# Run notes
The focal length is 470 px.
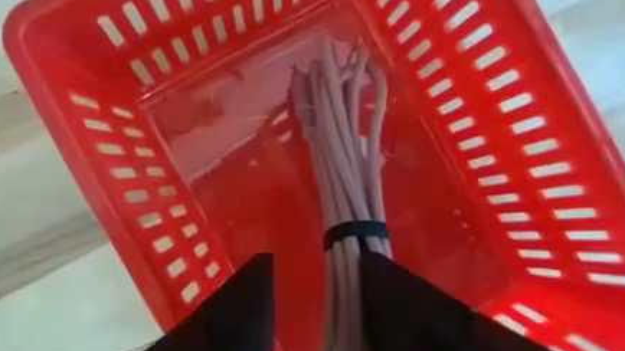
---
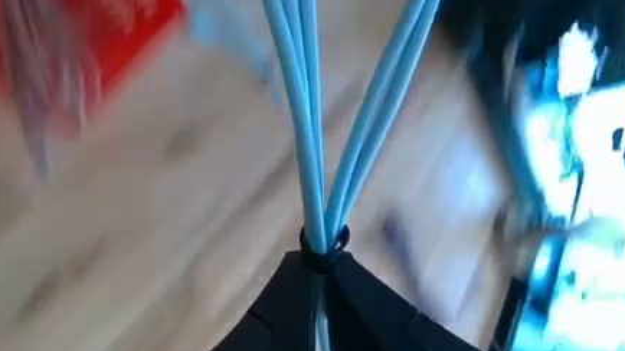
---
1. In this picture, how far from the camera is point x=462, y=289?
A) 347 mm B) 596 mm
B) 596 mm
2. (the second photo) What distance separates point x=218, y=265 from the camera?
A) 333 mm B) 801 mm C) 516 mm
A) 333 mm
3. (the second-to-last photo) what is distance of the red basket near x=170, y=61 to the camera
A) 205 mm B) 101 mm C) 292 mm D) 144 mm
D) 144 mm
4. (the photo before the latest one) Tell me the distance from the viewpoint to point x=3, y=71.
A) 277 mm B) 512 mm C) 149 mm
C) 149 mm
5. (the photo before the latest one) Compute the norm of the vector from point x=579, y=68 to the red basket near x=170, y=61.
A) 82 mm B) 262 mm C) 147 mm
C) 147 mm
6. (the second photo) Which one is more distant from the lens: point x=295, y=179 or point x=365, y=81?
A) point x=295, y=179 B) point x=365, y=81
B) point x=365, y=81
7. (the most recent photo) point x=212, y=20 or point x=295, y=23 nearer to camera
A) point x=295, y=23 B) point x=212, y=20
A) point x=295, y=23
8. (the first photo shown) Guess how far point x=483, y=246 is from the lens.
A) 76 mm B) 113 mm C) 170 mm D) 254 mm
C) 170 mm
